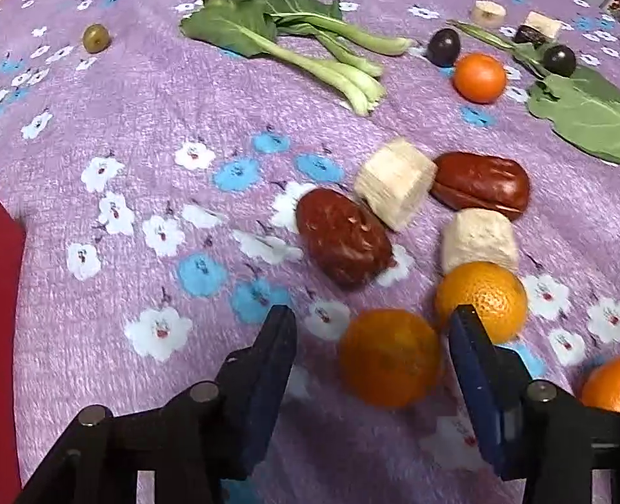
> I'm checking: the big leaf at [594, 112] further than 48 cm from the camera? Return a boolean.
False
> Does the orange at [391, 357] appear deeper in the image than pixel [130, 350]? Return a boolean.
False
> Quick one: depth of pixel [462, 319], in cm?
10.7 cm
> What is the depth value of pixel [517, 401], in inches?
2.9 in
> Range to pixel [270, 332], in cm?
11.2 cm
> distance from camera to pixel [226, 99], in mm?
214 mm
